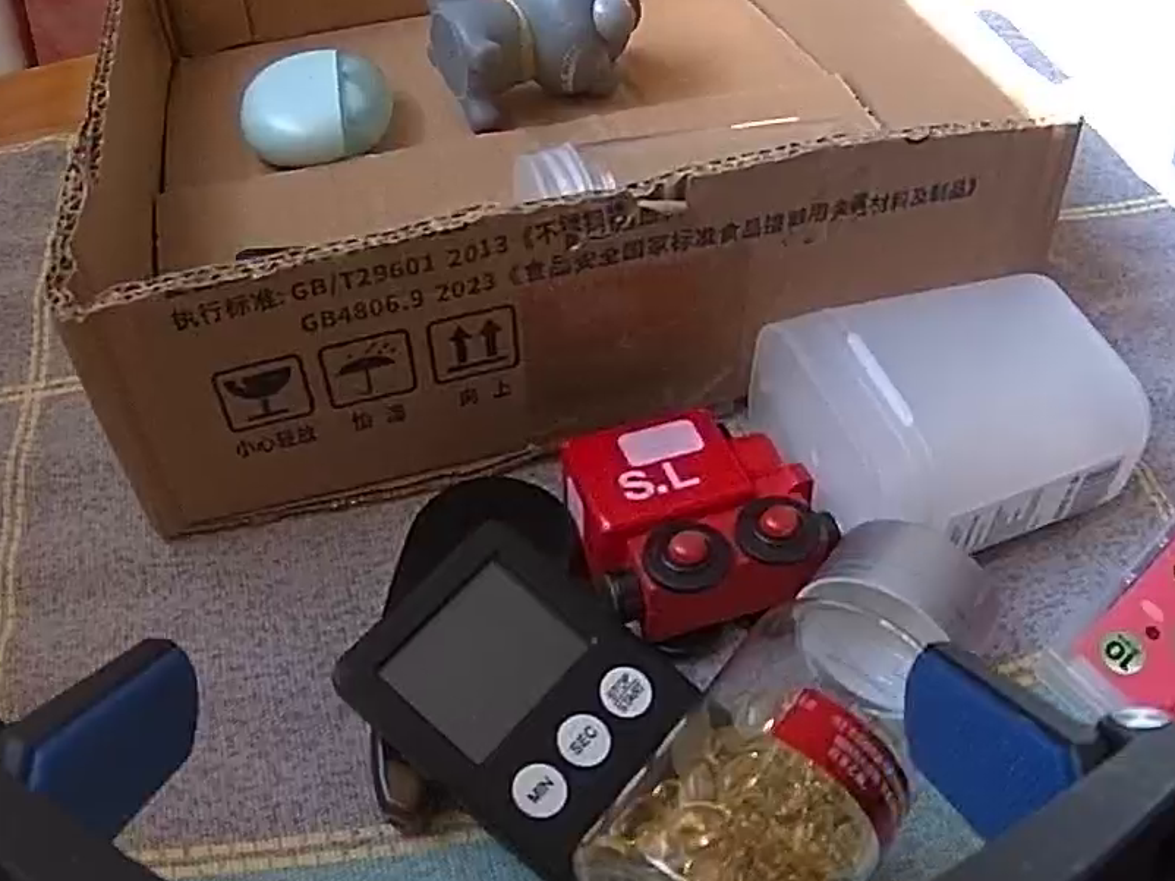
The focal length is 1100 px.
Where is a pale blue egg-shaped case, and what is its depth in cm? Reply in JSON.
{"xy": [317, 112], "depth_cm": 33.9}
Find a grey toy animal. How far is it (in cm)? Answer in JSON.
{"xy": [536, 38], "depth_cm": 35.1}
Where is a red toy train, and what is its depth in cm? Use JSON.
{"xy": [690, 522], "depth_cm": 23.3}
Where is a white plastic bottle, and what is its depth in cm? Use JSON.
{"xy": [954, 405], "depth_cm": 23.4}
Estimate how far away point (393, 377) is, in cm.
24.6
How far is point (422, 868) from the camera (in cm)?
20.5
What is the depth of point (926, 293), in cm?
26.6
